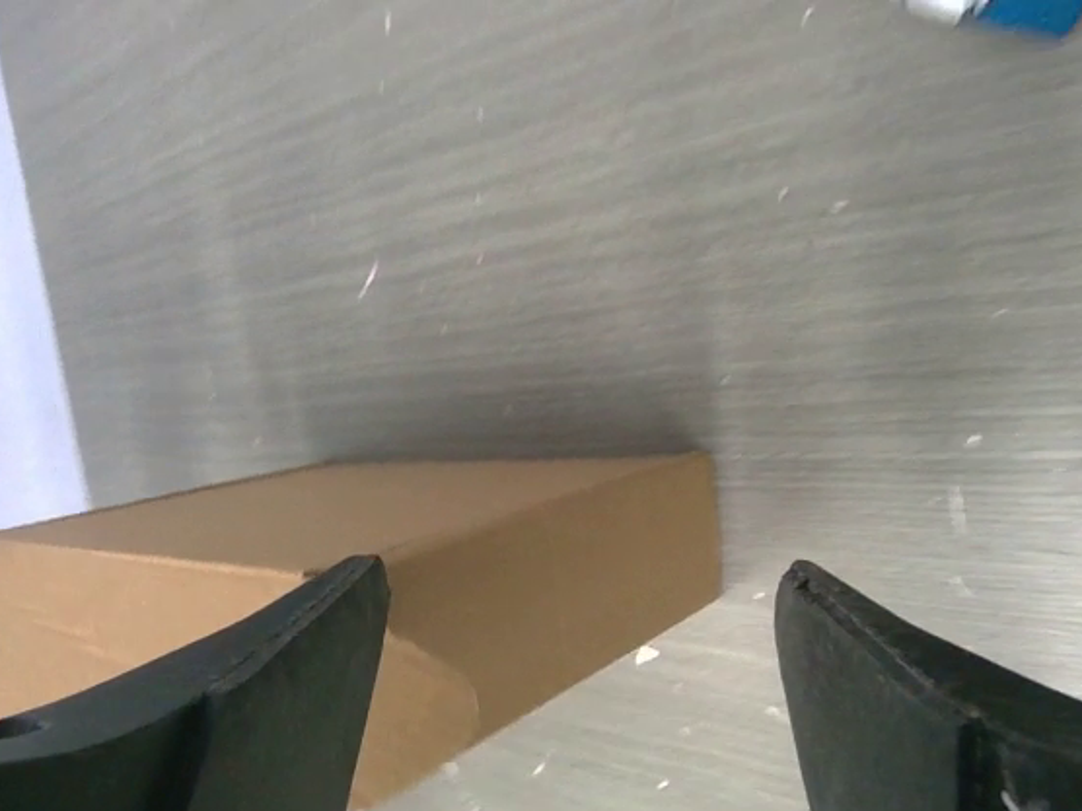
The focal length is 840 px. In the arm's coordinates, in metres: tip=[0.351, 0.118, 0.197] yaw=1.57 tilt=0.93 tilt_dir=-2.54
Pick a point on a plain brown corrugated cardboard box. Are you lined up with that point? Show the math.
Plain brown corrugated cardboard box: at (551, 555)
Going straight down, the gripper lands at: (896, 467)
Error right in the image ≈ -0.071 m
Error up in the image ≈ -0.022 m
Image right, in the arm's axes = (cos(yaw), sin(yaw)) = (cos(1.57), sin(1.57)) = (0.001, 1.000)
Image up, in the arm's axes = (-sin(yaw), cos(yaw)) = (-1.000, 0.001)
Move = error right × image right + error up × image up = -0.071 × (0.001, 1.000) + (-0.022) × (-1.000, 0.001) = (0.022, -0.071) m
New position = tip + move = (0.351, 0.118) + (0.022, -0.071) = (0.373, 0.047) m
Length of the move = √(0.022² + (-0.071)²) = 0.074 m
Lined up (within 0.02 m)? 0.074 ≥ 0.02, so no
